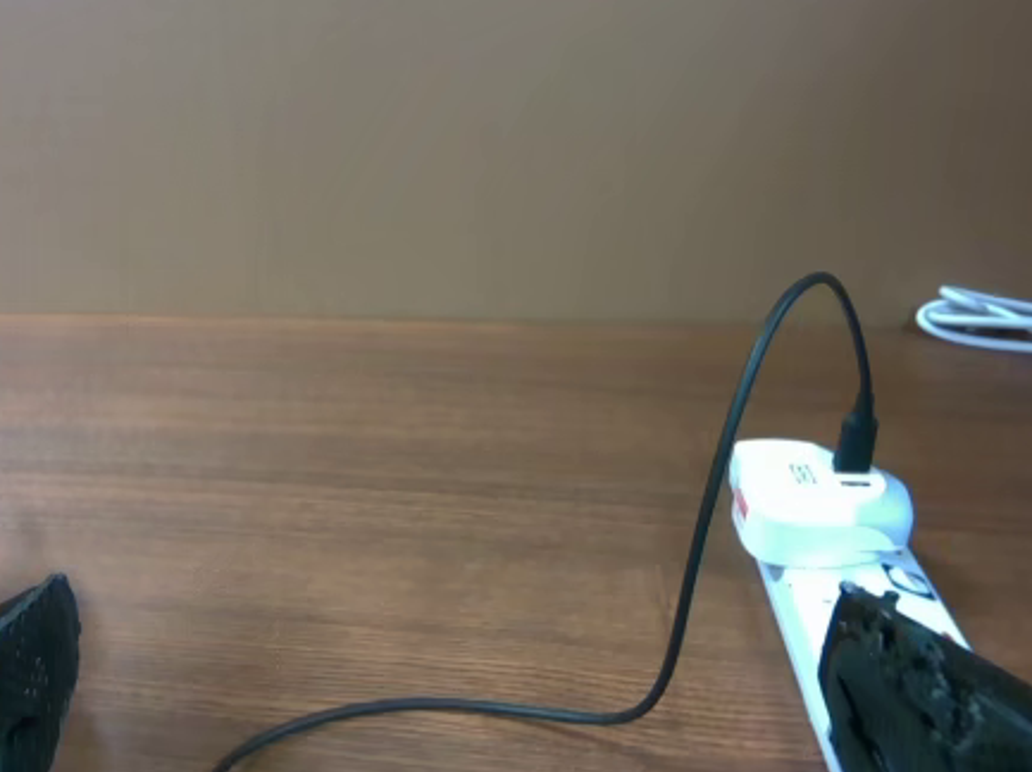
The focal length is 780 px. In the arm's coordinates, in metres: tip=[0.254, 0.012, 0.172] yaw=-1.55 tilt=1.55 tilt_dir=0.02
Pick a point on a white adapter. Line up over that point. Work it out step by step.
White adapter: at (823, 520)
Going straight down, the gripper lands: below the picture
Offset right in the picture ≈ 0.153 m
Offset up in the picture ≈ 0.192 m
Picture right, in the arm's axes = (cos(yaw), sin(yaw)) = (cos(-1.55), sin(-1.55)) = (0.021, -1.000)
Picture up, in the arm's axes = (-sin(yaw), cos(yaw)) = (1.000, 0.021)
Move = offset right × picture right + offset up × picture up = 0.153 × (0.021, -1.000) + 0.192 × (1.000, 0.021) = (0.195, -0.149) m
Target = tip + move = (0.254, 0.012) + (0.195, -0.149) = (0.449, -0.137) m
Length of the move = √(0.195² + (-0.149)²) = 0.245 m
Lined up before moving (within 0.02 m)? 0.245 ≥ 0.02, so no
